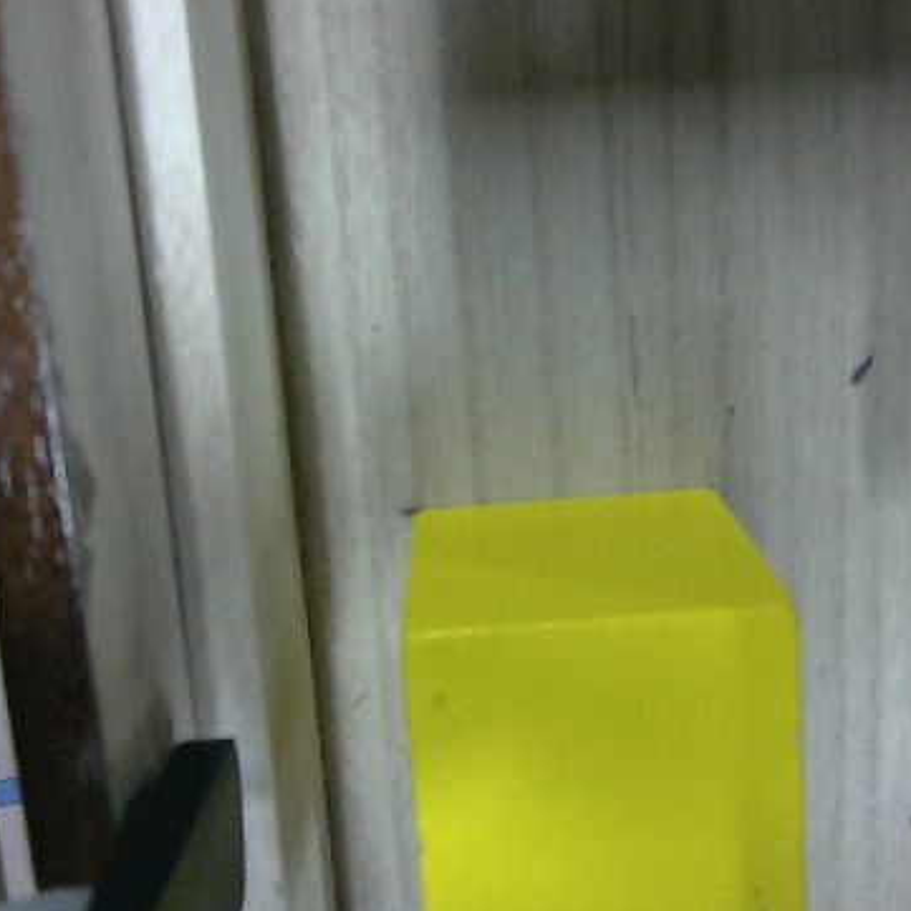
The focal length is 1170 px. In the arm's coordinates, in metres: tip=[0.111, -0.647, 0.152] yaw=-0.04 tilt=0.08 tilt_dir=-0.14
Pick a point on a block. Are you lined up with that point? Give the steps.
Block: at (601, 649)
Going straight down, the gripper lands at: (589, 759)
Offset right in the image ≈ -0.001 m
Offset up in the image ≈ 0.021 m
Image right, in the arm's axes = (cos(yaw), sin(yaw)) = (cos(-0.04), sin(-0.04)) = (0.999, -0.040)
Image up, in the arm's axes = (-sin(yaw), cos(yaw)) = (0.040, 0.999)
Move = offset right × image right + offset up × image up = -0.001 × (0.999, -0.040) + 0.021 × (0.040, 0.999) = (0.000, 0.021) m
New position = tip + move = (0.111, -0.647) + (0.000, 0.021) = (0.111, -0.626) m
Distance to move = √(0.000² + 0.021²) = 0.021 m
Lined up (within 0.02 m)? 0.021 ≥ 0.02, so no
